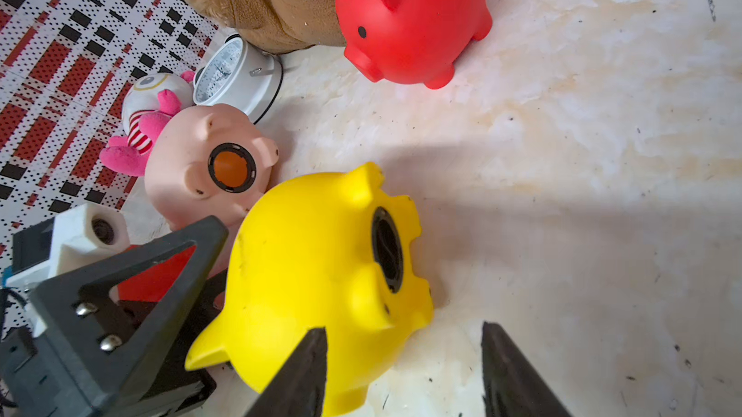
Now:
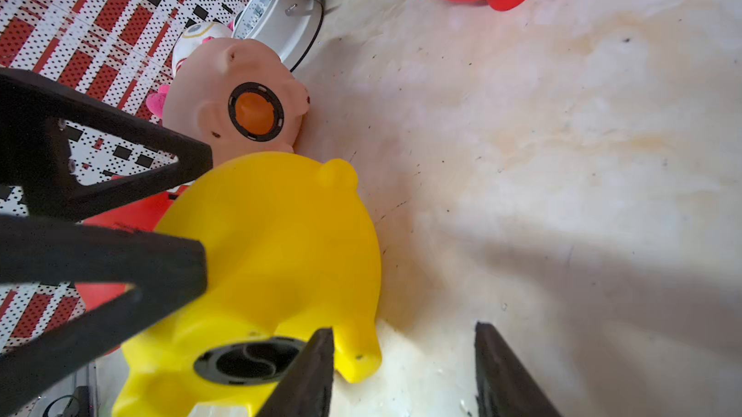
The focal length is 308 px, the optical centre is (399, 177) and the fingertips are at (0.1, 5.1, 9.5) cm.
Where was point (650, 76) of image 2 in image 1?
[525, 143]
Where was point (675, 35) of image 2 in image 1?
[536, 118]
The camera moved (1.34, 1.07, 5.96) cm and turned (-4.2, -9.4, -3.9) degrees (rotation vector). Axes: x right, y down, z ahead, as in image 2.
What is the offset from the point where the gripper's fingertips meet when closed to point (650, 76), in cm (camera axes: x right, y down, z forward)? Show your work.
In image 1: (525, 143)
Lens distortion: small
Corrected for the turn = (525, 143) rotated by (4.2, 9.4, 3.9) degrees = (594, 127)
Shift in x = 594 - 650 = -56 px
Pixels from centre = 594 - 399 = 195 px
Depth = (focal length * move right - pixels from centre * move ahead) / shift = (308 * 1.34 - 195 * 5.96) / (-56) = (412.72 - 1162.2) / (-56) = -749.48 / (-56) = 13.4 cm
Right of the camera ≈ 11.0 cm
Down from the camera ≈ -4.1 cm
From the fingertips = (right, down, depth) - fingertips = (11.0, -4.1, 13.4) - (0.1, 5.1, 9.5) = (10.9, -9.2, 3.9) cm
Between the fingers? no
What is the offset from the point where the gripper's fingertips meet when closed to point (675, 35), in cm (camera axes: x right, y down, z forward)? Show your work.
In image 1: (536, 118)
Lens distortion: small
Corrected for the turn = (536, 118) rotated by (4.2, 9.4, 3.9) degrees = (610, 100)
Shift in x = 610 - 675 = -65 px
Pixels from centre = 610 - 399 = 211 px
Depth = (focal length * move right - pixels from centre * move ahead) / shift = (308 * 1.34 - 211 * 5.96) / (-65) = (412.72 - 1257.56) / (-65) = -844.84 / (-65) = 13.0 cm
Right of the camera ≈ 11.7 cm
Down from the camera ≈ -5.6 cm
From the fingertips = (right, down, depth) - fingertips = (11.7, -5.6, 13.0) - (0.1, 5.1, 9.5) = (11.6, -10.7, 3.5) cm
Between the fingers? no
